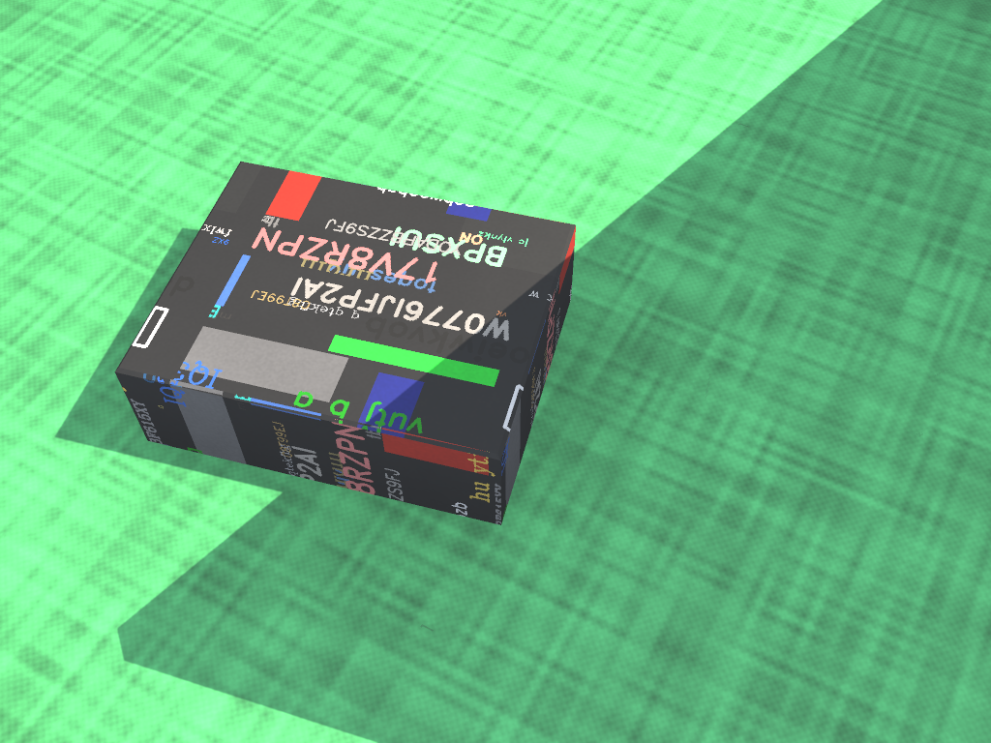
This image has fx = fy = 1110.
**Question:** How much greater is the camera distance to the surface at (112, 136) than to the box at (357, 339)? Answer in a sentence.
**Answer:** The front-to-back separation from the box at (357, 339) back to the surface at (112, 136) is 8.0 cm.

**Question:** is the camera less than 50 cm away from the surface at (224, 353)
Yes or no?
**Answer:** Yes

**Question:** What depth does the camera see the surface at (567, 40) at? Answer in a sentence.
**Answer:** From the viewpoint of this photo, the surface at (567, 40) is 33.7 cm away.

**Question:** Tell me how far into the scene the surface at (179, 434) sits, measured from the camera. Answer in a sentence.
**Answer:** The image puts the surface at (179, 434) at a depth of 24.4 cm.

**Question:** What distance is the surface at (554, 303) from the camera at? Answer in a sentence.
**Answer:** Measured from the camera, the surface at (554, 303) is 24.5 cm away.

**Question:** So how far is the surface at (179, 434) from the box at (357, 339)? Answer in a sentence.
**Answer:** The distance from the surface at (179, 434) to the box at (357, 339) is 4.7 cm.

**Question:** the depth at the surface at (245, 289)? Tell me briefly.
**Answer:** The scene depth at the surface at (245, 289) is 24.2 cm.

